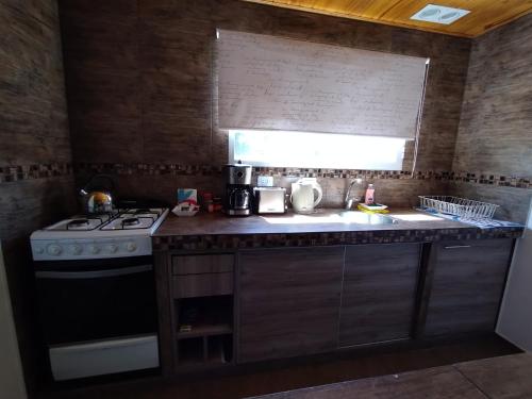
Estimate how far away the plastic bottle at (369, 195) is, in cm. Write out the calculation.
Opposite edges: (370, 183), (368, 205)
Actual size: about 17.9 cm
Apparent size = sqrt((370 - 368)^2 + (205 - 183)^2) = 22 px
Focal length: about 240 px
Distance from the camera = focal length * actual size / apparent size = 240 * 17.9 / 22 = 195.3 cm
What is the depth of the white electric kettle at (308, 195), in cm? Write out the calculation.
Opposite edges: (306, 177), (306, 213)
Actual size: about 26.2 cm
Apparent size = 213 - 177 = 36 px
Distance from the camera = focal length * actual size / apparent size = 240 * 26.2 / 36 = 174.7 cm
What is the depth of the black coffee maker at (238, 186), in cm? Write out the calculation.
Opposite edges: (239, 163), (239, 216)
Actual size: about 35.3 cm
Apparent size = 216 - 163 = 53 px
Distance from the camera = focal length * actual size / apparent size = 240 * 35.3 / 53 = 159.8 cm
